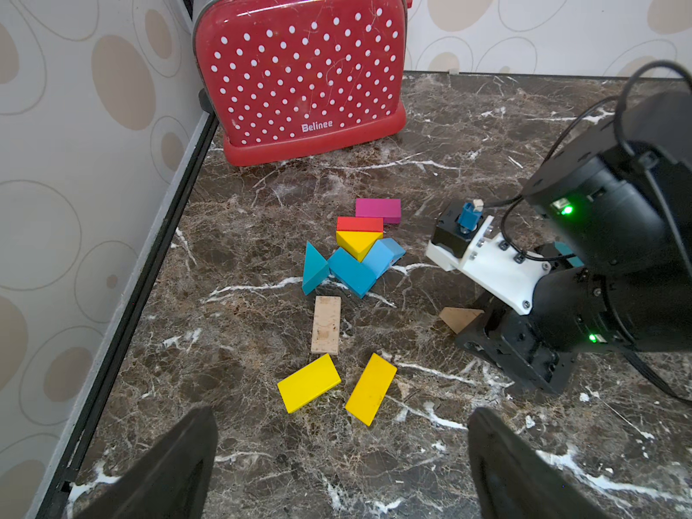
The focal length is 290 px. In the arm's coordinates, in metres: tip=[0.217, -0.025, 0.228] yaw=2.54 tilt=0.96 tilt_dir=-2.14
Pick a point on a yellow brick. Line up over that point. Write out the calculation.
Yellow brick: pixel (314, 379)
Going straight down, the gripper lands at: (347, 423)
Error right in the picture ≈ -0.034 m
Error up in the picture ≈ 0.037 m
Picture right, in the arm's axes = (cos(yaw), sin(yaw)) = (cos(2.54), sin(2.54)) = (-0.824, 0.566)
Picture up, in the arm's axes = (-sin(yaw), cos(yaw)) = (-0.566, -0.824)
Move = error right · picture right + error up · picture up = -0.034 · (-0.824, 0.566) + 0.037 · (-0.566, -0.824) = (0.007, -0.050) m
Target = tip + move = (0.217, -0.025) + (0.007, -0.050) = (0.224, -0.075) m
Distance to move = √(0.007² + (-0.050)²) = 0.050 m
Lined up already (within 0.02 m)? 0.050 ≥ 0.02, so no
